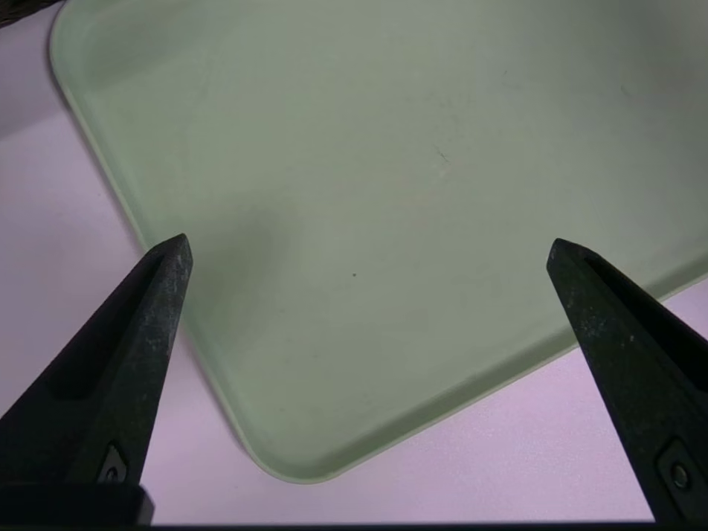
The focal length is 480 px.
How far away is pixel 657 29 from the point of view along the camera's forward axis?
0.274 m

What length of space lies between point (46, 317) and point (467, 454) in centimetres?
23.3

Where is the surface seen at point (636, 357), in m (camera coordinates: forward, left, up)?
(0.091, -0.052, -0.017)

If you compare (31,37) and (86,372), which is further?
(31,37)

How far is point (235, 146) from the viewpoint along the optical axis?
242 millimetres

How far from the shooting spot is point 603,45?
27.0cm

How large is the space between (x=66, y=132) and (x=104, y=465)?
21.6cm

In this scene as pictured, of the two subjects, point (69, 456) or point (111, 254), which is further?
point (111, 254)

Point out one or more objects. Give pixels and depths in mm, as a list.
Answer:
- green tray [416, 146]: 256 mm

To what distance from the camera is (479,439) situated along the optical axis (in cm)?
26.6

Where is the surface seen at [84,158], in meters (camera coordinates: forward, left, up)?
(0.234, 0.136, 0.054)

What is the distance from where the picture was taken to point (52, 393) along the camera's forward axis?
0.073 metres

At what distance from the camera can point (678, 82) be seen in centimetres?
27.7

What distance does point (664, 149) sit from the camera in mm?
276

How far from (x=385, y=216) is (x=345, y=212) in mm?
21

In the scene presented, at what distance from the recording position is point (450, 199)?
10.19 inches

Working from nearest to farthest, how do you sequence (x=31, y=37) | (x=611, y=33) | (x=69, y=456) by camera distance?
(x=69, y=456) → (x=31, y=37) → (x=611, y=33)

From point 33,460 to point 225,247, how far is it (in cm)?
18.5
